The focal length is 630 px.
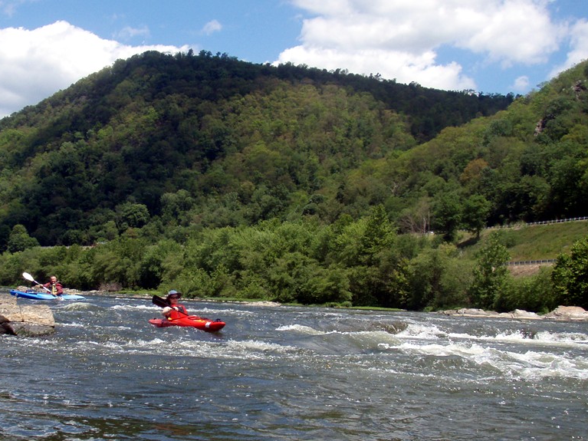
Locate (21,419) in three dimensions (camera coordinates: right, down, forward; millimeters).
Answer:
(-4960, 3620, 11288)

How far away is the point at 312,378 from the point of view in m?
17.1

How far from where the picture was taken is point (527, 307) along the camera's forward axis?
57026mm

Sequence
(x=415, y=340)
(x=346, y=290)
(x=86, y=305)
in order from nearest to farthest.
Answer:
(x=415, y=340)
(x=86, y=305)
(x=346, y=290)

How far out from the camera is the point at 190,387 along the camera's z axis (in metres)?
15.2

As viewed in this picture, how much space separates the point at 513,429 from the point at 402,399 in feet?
9.89

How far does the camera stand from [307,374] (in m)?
17.7

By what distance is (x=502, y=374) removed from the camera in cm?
1887

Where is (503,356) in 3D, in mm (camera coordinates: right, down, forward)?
(7651, 4966, 23055)

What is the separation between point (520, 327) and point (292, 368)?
2336cm

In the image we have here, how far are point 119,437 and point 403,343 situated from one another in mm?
17663

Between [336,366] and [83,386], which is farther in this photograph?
[336,366]

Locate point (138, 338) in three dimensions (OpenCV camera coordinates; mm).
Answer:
(-6347, 4817, 25361)

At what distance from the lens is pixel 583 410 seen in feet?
46.9

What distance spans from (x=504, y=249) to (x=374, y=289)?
14883mm

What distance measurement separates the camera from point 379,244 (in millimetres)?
71240

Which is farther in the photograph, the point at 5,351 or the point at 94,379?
the point at 5,351

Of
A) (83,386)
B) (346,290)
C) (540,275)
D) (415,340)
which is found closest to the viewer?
(83,386)

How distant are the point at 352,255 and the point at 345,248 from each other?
178cm

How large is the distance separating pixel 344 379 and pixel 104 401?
6686mm

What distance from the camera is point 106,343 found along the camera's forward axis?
75.6 feet

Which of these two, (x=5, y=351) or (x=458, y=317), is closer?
(x=5, y=351)

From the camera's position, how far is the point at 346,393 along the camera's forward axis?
15.2m
